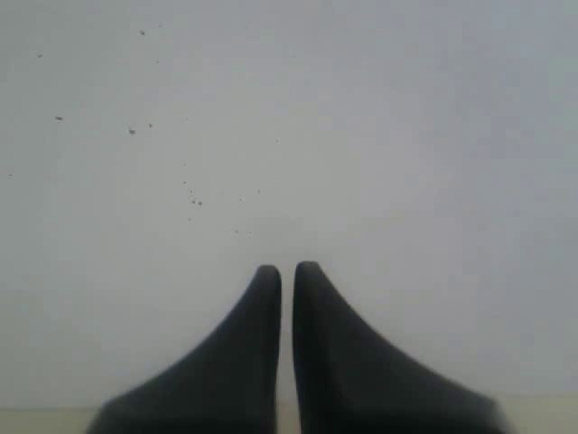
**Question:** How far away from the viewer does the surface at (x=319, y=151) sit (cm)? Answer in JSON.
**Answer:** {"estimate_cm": 65.9}

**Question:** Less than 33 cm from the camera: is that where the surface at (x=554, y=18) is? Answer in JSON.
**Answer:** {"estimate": false}

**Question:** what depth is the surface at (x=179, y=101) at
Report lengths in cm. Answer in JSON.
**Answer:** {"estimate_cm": 61.4}

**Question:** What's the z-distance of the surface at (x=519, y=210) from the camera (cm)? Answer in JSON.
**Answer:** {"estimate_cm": 73.7}

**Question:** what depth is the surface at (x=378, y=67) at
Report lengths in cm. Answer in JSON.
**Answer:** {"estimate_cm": 64.5}

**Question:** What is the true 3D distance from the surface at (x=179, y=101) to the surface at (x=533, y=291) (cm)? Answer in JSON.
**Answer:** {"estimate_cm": 66.3}

